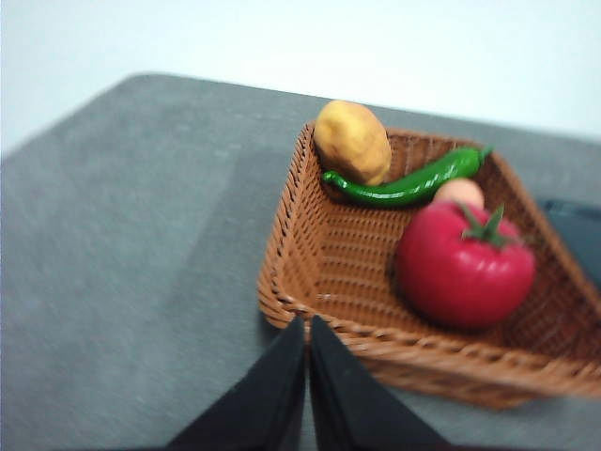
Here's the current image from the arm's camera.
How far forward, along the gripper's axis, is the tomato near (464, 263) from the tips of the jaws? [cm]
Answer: It's 12.0 centimeters.
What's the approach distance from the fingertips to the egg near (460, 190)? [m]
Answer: Looks like 0.255 meters.
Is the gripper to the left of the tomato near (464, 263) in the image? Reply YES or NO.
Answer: YES
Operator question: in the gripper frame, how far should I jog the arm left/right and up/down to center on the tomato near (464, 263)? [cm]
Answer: The gripper should go 9.0 centimeters right and 3.6 centimeters down.
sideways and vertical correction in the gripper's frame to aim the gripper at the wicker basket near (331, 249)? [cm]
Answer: You'd move 1.8 centimeters right and 6.6 centimeters down.
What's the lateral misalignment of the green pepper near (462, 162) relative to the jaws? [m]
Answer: I'd say 0.143 meters right.
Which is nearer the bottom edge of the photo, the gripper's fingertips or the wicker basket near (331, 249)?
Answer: The gripper's fingertips are closer to the bottom edge than the wicker basket near (331, 249).
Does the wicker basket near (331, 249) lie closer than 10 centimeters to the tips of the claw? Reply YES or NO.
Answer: NO
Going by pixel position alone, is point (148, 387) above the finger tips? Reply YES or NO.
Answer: NO.
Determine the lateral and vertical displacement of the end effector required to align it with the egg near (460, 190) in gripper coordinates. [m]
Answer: The sideways and vertical offset from the gripper's axis to the egg near (460, 190) is 0.132 meters right and 0.030 meters down.
